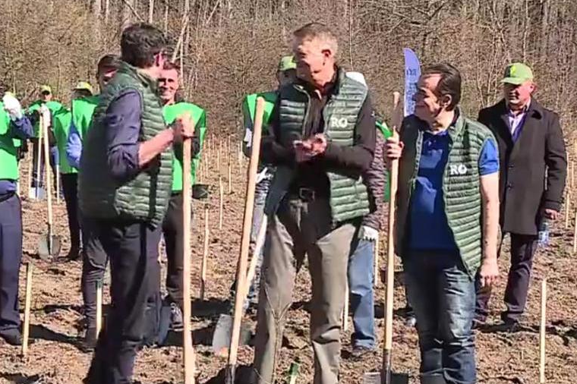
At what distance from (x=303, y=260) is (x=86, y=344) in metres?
1.98

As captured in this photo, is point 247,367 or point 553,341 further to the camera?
point 553,341

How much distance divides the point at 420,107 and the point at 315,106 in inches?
19.7

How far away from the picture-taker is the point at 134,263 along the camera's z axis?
448cm

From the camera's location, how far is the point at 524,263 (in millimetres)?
7016

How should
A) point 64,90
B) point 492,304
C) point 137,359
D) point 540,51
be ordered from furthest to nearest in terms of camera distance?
point 540,51 > point 64,90 > point 492,304 > point 137,359

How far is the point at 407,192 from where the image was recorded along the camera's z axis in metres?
4.64

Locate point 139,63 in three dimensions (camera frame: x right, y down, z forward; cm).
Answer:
(-68, -58, 444)

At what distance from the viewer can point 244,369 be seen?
520 centimetres

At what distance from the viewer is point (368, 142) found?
4.70 m

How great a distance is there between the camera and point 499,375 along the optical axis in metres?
5.86

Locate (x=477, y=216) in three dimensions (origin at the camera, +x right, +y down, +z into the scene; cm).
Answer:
(90, 12, 464)

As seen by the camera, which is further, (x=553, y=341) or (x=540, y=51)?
(x=540, y=51)

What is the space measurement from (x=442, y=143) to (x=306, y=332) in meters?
2.47

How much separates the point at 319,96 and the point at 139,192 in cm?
98

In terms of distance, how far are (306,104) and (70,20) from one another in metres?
19.3

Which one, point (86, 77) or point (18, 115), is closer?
point (18, 115)

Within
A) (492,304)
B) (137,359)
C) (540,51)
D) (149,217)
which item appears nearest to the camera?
(149,217)

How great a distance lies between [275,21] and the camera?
29.2 metres

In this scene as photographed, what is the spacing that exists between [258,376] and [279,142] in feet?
3.81

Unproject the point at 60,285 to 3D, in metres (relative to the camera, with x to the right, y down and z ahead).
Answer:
(-1.97, 0.81, 8.42)

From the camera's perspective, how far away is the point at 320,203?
4648 millimetres

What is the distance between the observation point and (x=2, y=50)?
20.7 metres
